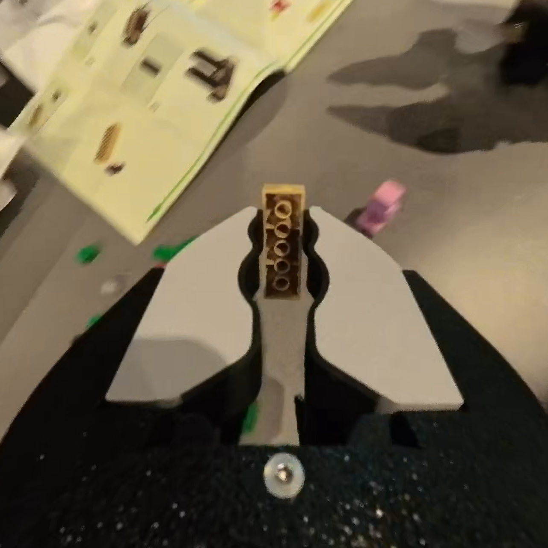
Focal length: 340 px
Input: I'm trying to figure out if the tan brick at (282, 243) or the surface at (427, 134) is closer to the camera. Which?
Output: The tan brick at (282, 243) is nearer the lens.
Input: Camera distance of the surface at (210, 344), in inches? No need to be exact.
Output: The camera is 3 inches from the surface at (210, 344).
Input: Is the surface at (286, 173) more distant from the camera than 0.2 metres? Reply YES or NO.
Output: YES
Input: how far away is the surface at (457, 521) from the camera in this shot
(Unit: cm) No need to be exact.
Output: The surface at (457, 521) sits about 5 centimetres away.
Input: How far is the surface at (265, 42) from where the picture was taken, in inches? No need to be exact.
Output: About 11 inches.
